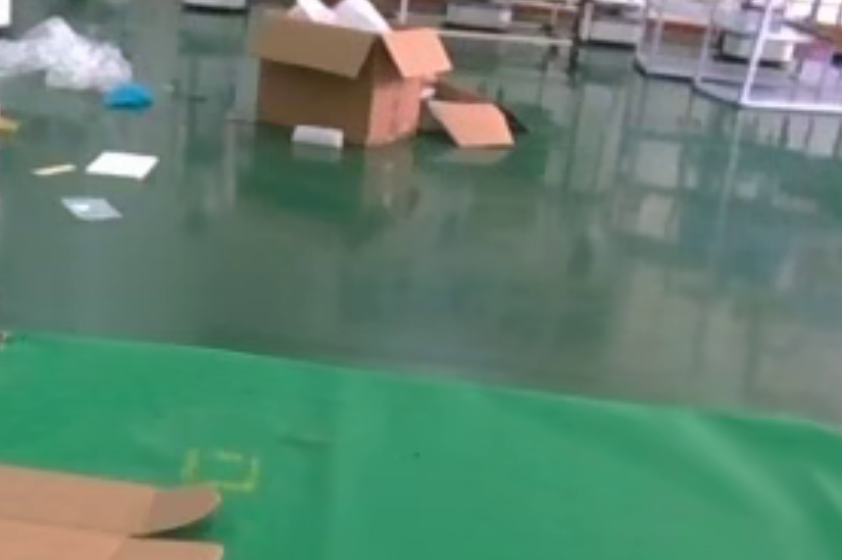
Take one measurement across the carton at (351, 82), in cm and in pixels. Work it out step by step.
True size ≈ 58.5 cm
Edges: (260, 72), (421, 91)
Apparent size = √((421 − 260)² + (91 − 72)²) = 162 px
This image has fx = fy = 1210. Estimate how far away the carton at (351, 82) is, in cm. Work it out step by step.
Depth = focal length × true size / apparent size = 1210 × 58.5 / 162 = 436.9 cm
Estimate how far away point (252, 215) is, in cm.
361.2
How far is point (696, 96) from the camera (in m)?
5.263
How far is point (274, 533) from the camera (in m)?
0.576
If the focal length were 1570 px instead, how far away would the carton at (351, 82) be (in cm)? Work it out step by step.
Depth = focal length × true size / apparent size = 1570 × 58.5 / 162 = 566.9 cm
